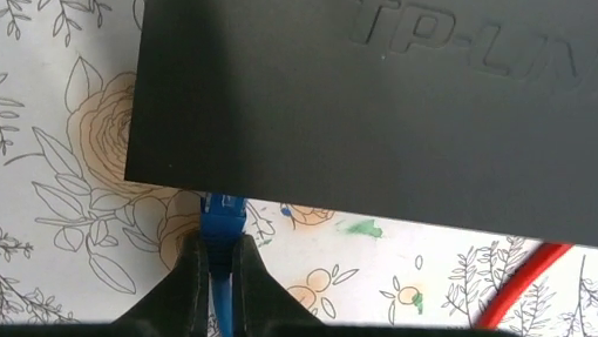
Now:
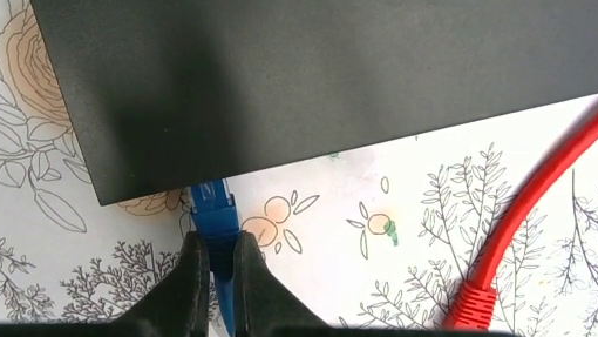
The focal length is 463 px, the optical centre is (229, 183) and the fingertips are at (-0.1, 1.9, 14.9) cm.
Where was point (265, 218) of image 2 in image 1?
[306, 288]
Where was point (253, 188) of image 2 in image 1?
[300, 260]
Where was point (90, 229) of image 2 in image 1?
[140, 291]
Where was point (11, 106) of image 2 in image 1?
[77, 177]
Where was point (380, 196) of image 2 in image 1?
[413, 272]
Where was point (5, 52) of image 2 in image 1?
[78, 127]
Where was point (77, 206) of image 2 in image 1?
[130, 270]
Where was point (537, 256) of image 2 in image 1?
[542, 327]
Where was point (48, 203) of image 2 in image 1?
[102, 267]
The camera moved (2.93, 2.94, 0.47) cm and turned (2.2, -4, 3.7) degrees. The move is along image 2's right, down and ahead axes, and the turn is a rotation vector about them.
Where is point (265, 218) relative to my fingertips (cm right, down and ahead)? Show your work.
Same point in image 1: (306, 288)
Lens distortion: small
Without the rotation = (306, 288) rotated by (-2.2, 4, -3.7) degrees = (348, 302)
Parallax in y = 302 - 218 = 84 px
Pixels from centre = 302 - 183 = 119 px
Depth = (focal length × move down - pixels from centre × move ahead) / parallax = (463 × 2.94 - 119 × 0.47) / 84 = (1361.22 - 55.93) / 84 = 1305.29 / 84 = 15.5 cm
Right of the camera = (x - centre x) × depth / focal length = (265 - 229) × 15.5 / 463 = 1.2 cm
Down from the camera = (y - centre y) × depth / focal length = (218 - 183) × 15.5 / 463 = 1.2 cm
Offset = (right, down, depth) - fingertips = (1.2, 1.2, 15.5) - (-0.1, 1.9, 14.9) = (1.3, -0.7, 0.6) cm
Between the fingers? maybe
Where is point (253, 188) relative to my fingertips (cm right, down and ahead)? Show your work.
Same point in image 1: (300, 260)
Lens distortion: small
Without the rotation = (300, 260) rotated by (-2.2, 4, -3.7) degrees = (340, 274)
Parallax in x = 340 - 253 = 87 px
Pixels from centre = 340 - 229 = 111 px
Depth = (focal length × move right - pixels from centre × move ahead) / parallax = (463 × 2.93 - 111 × 0.47) / 87 = (1356.59 - 52.17) / 87 = 1304.42 / 87 = 15.0 cm
Right of the camera = (x - centre x) × depth / focal length = (253 - 229) × 15.0 / 463 = 0.8 cm
Down from the camera = (y - centre y) × depth / focal length = (188 - 183) × 15.0 / 463 = 0.2 cm
Offset = (right, down, depth) - fingertips = (0.8, 0.2, 15.0) - (-0.1, 1.9, 14.9) = (0.9, -1.7, 0.1) cm
Between the fingers? maybe
